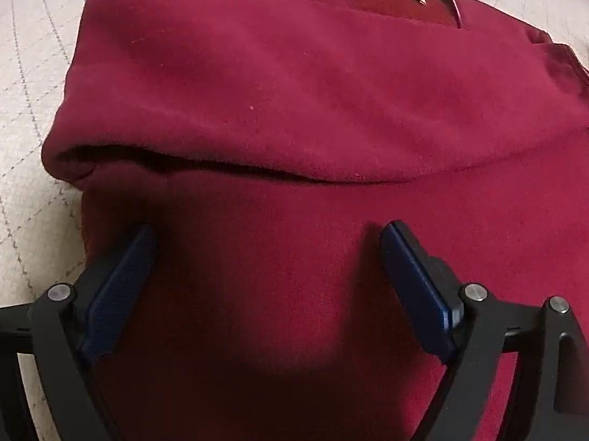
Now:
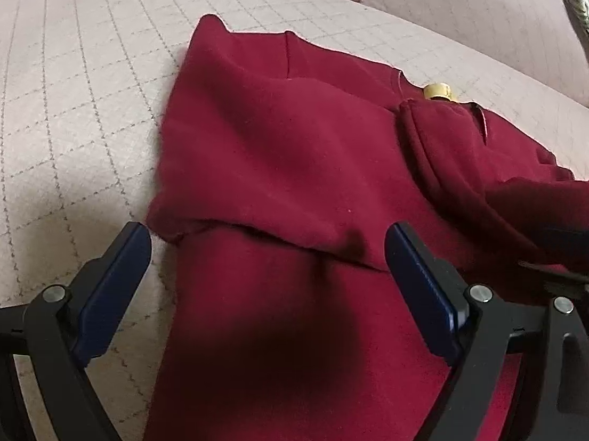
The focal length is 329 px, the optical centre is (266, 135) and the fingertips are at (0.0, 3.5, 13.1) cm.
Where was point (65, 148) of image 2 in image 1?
out of view
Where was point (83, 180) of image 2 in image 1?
[13, 151]
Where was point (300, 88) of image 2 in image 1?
out of view
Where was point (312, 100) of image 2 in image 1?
[222, 7]
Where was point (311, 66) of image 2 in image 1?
out of view
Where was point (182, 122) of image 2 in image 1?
[78, 64]
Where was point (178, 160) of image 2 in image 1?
[66, 100]
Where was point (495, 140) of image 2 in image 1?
[472, 22]
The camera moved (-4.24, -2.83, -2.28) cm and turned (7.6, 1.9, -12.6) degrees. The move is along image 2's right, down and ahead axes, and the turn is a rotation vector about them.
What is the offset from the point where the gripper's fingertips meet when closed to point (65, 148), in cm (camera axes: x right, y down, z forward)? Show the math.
Same point in image 1: out of view, so can't triangulate
Estimated depth ≈ 16.4 cm
Right of the camera ≈ -11.6 cm
Down from the camera ≈ 0.8 cm
Offset = (right, down, depth) - fingertips = (-11.6, 0.8, 16.4) - (0.0, 3.5, 13.1) = (-11.6, -2.7, 3.3) cm
Between the fingers? no
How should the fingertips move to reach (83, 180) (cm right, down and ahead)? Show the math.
Same point in image 1: (13, 151)
Lens distortion: too large to triangulate
Estimated depth ≈ 15.4 cm
Right of the camera ≈ -9.7 cm
Down from the camera ≈ 2.4 cm
Offset = (right, down, depth) - fingertips = (-9.7, 2.4, 15.4) - (0.0, 3.5, 13.1) = (-9.7, -1.1, 2.3) cm
Between the fingers? no
